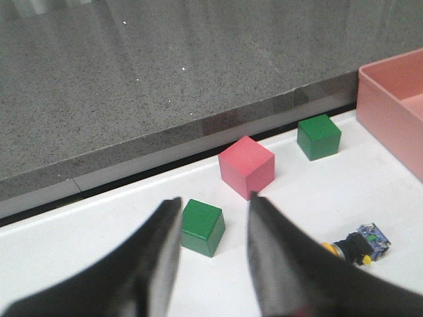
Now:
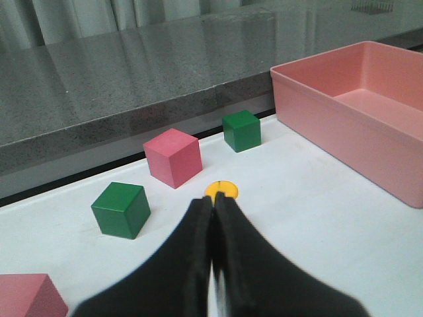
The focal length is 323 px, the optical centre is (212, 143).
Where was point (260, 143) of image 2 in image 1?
[336, 152]
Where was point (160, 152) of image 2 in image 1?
[236, 170]
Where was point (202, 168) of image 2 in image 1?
[274, 178]
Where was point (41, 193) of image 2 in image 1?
[120, 189]
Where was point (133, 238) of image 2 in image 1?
[211, 255]
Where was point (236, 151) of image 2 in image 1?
[311, 159]
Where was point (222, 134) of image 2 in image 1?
[295, 133]
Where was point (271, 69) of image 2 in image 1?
[360, 69]
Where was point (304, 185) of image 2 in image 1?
[385, 216]
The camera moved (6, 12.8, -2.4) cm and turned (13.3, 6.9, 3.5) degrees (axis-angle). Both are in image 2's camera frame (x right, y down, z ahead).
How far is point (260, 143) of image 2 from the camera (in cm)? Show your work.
In image 1: (336, 152)
Lens distortion: small
Without the rotation = (336, 152) rotated by (-13.3, -6.9, -3.5) degrees = (299, 221)
Parallax in y = 221 − 143 = 78 px
Pixels from centre = 221 − 143 = 78 px
Depth = (focal length × move down − pixels from centre × move ahead) ÷ parallax = (323 × 12.8 − 78 × (-2.4)) ÷ 78 = (4134.4 − (-187.2)) ÷ 78 = 4321.6 ÷ 78 = 55.4 cm
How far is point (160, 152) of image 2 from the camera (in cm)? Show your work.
In image 1: (236, 170)
Lens distortion: small
Without the rotation = (236, 170) rotated by (-13.3, -6.9, -3.5) degrees = (201, 248)
Parallax in y = 248 − 152 = 96 px
Pixels from centre = 248 − 143 = 105 px
Depth = (focal length × move down − pixels from centre × move ahead) ÷ parallax = (323 × 12.8 − 105 × (-2.4)) ÷ 96 = (4134.4 − (-252)) ÷ 96 = 4386.4 ÷ 96 = 45.7 cm
